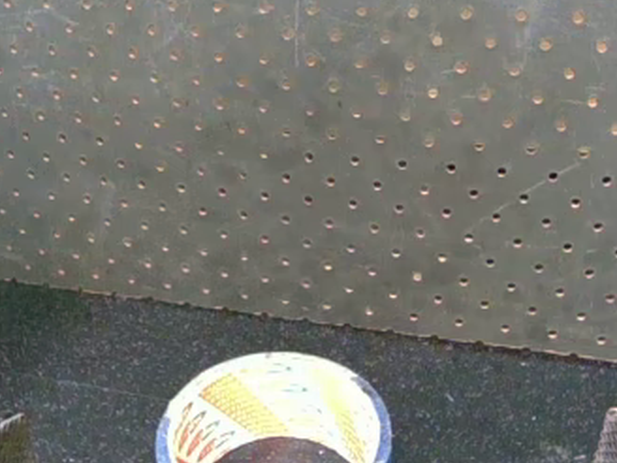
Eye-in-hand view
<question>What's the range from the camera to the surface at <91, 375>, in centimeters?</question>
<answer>34.4</answer>
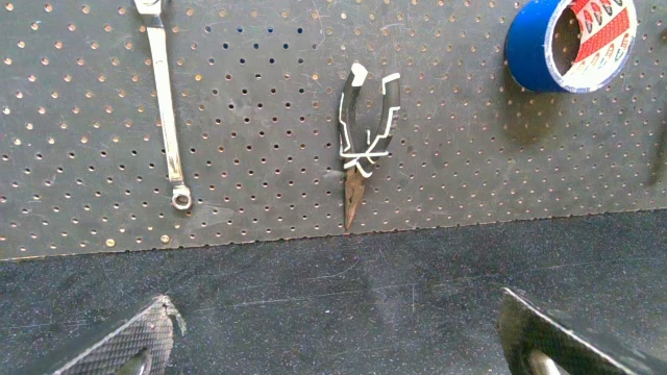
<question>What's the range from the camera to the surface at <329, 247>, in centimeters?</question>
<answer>35.9</answer>
